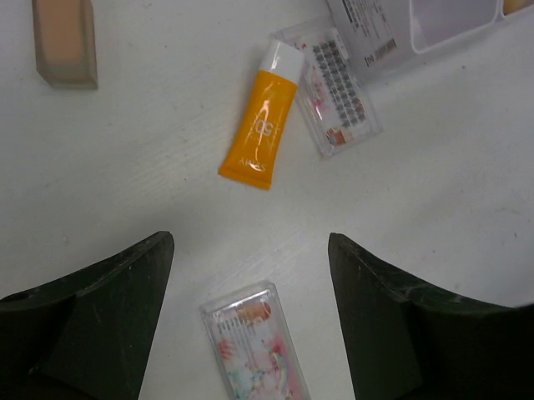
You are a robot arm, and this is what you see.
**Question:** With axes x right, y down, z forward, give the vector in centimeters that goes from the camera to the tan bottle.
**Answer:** (-13.0, -10.6, 21.2)

